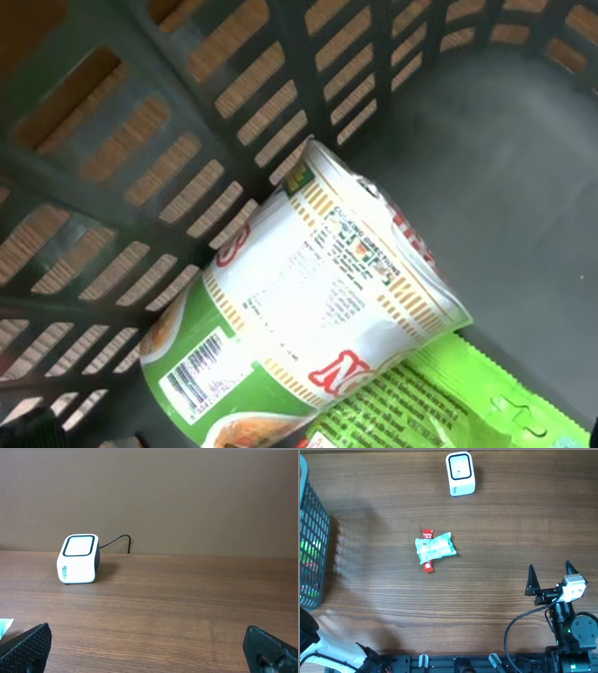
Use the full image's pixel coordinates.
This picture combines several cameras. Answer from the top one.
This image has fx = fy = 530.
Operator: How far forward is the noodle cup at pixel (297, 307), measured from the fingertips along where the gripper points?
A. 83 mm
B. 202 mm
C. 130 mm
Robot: A.
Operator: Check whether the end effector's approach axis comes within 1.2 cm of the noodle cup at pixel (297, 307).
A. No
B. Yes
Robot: A.
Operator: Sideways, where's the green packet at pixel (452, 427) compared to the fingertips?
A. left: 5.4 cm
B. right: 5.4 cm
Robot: B.
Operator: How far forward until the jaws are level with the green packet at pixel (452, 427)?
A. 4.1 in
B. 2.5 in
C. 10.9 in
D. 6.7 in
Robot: A.
